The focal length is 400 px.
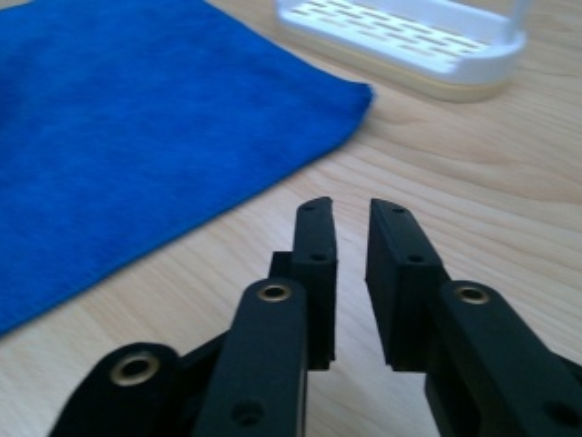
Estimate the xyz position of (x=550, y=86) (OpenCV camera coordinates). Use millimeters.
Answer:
(153, -78, 221)

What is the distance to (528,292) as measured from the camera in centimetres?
13.7

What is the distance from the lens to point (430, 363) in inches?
2.96

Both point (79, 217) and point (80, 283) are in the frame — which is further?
point (79, 217)

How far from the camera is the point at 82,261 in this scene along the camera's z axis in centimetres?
16.2

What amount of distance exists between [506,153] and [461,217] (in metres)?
0.05

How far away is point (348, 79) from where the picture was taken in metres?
0.24

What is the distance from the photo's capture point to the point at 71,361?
135mm

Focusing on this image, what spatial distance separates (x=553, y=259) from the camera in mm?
146

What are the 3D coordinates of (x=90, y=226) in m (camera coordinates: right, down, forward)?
(-0.085, 0.003, 0.173)

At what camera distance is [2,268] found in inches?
6.38

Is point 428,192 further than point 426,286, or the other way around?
point 428,192

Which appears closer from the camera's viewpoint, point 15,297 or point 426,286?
point 426,286

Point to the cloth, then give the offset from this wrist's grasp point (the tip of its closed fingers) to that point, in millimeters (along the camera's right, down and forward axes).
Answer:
(70, 155), offset (-127, -38, 93)

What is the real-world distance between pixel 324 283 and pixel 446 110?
0.17 m

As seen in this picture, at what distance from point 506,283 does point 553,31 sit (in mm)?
226

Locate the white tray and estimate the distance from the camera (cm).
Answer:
(404, 35), 24.5 cm

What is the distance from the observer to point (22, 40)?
0.955 feet

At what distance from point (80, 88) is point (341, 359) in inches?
8.80
